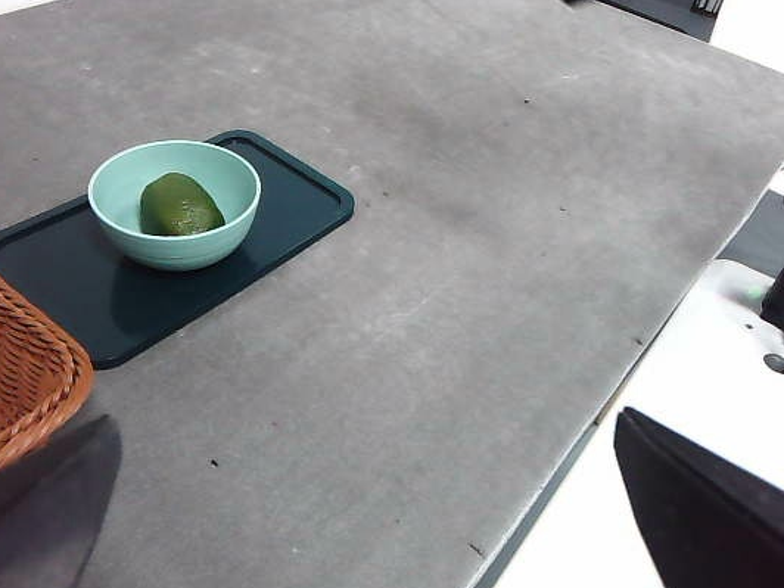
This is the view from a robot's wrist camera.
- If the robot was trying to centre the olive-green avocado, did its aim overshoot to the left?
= no
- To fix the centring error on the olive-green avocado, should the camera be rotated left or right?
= left
